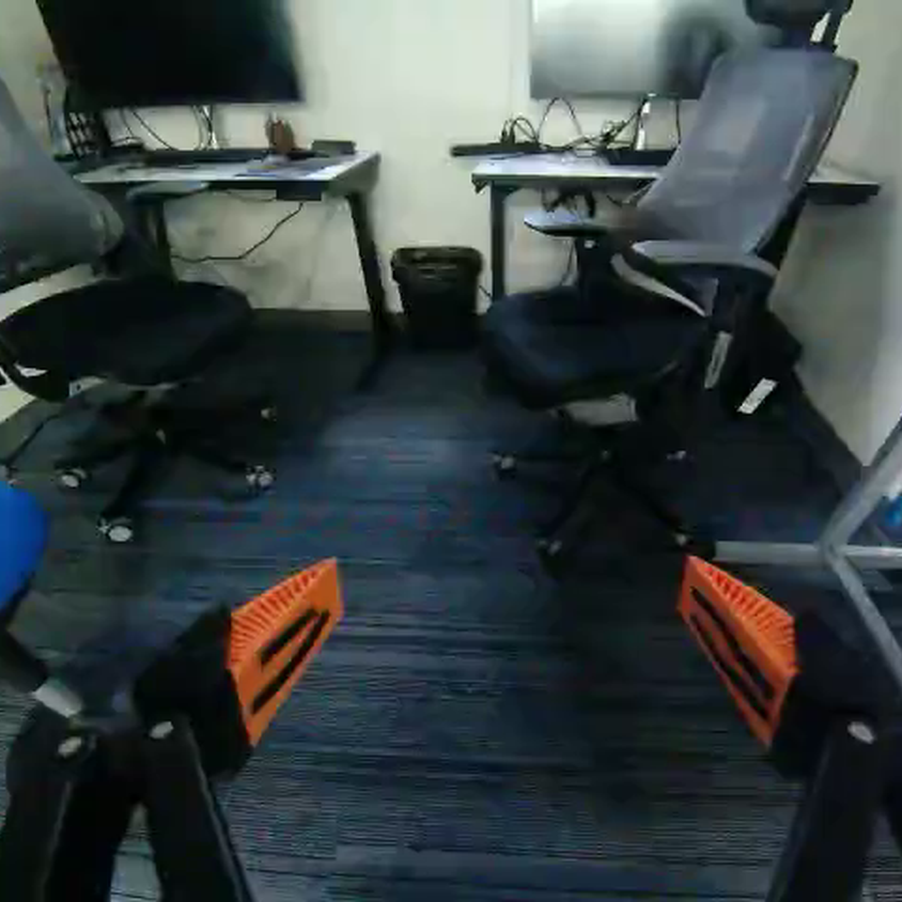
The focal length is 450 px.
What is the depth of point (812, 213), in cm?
163.9
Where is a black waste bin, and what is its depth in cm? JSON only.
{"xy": [438, 277], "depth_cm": 184.5}
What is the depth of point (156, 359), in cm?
100.8
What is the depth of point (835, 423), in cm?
152.9
